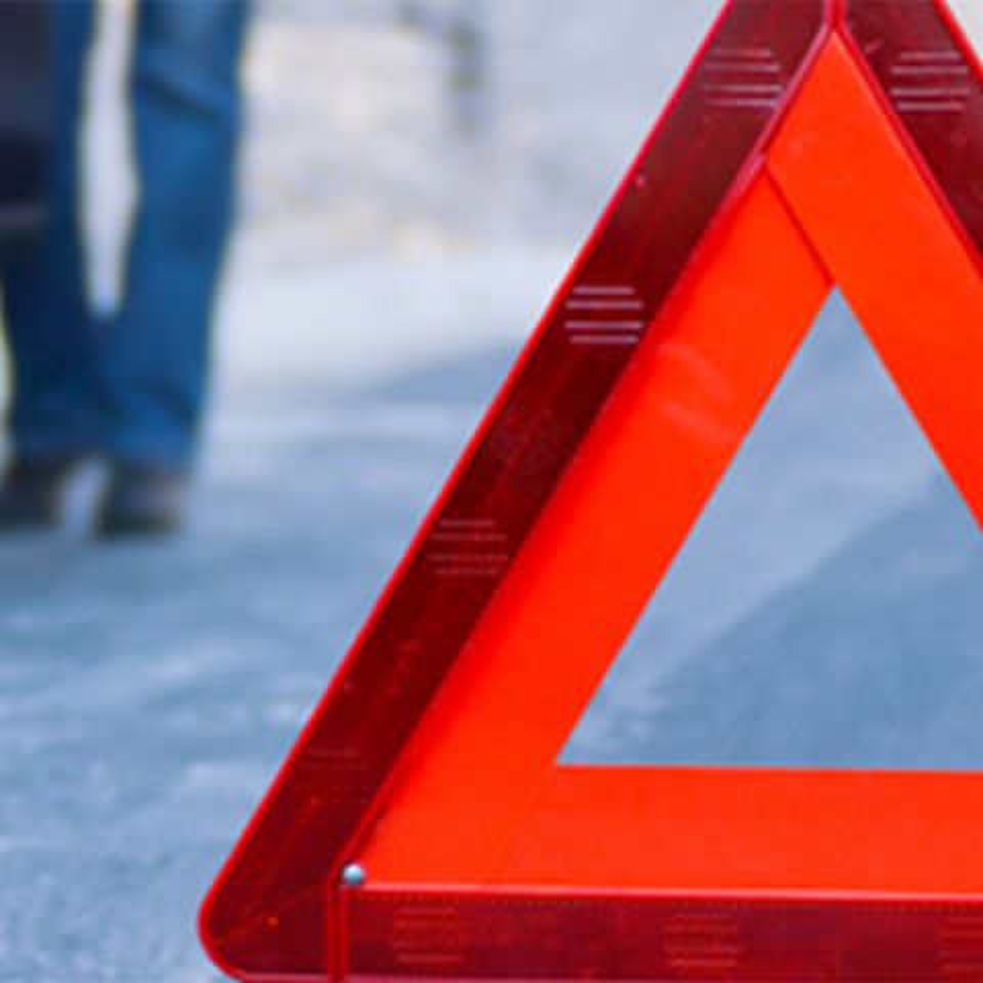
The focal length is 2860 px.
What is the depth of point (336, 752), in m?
1.945
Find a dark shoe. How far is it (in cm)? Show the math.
Position in the image: (142, 502)
Opposite edges: (97, 521), (187, 482)
Apparent span = sqrt((187 - 97)^2 + (521 - 482)^2) = 98 px
Real span: about 12.0 cm
Distance from the camera = focal length * real span / apparent span = 2860 * 12.0 / 98 = 350.2 cm
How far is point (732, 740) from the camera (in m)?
2.545
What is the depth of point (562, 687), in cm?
195.8
